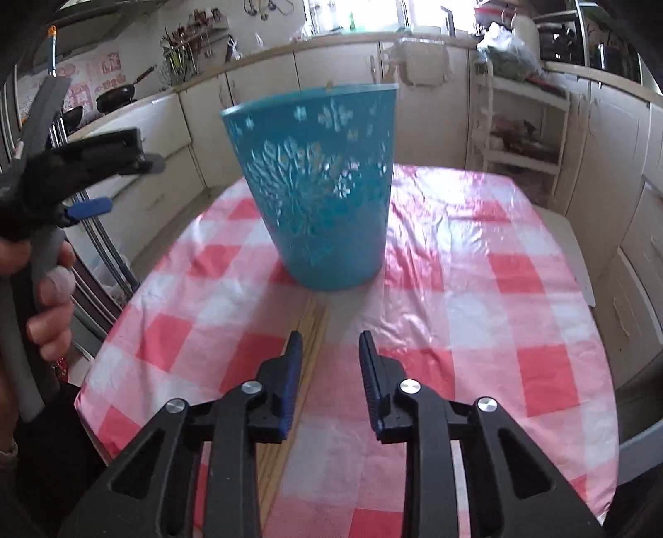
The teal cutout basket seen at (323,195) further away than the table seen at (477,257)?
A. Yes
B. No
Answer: B
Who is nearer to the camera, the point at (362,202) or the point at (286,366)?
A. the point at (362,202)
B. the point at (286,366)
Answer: B
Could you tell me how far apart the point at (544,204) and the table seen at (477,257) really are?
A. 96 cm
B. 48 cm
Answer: A
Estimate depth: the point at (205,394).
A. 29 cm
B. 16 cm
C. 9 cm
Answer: B
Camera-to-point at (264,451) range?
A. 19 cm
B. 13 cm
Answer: B
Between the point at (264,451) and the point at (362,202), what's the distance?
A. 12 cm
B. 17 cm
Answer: B
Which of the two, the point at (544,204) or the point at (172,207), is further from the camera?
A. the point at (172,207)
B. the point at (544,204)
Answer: A
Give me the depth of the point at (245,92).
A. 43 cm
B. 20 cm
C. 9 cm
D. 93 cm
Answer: D
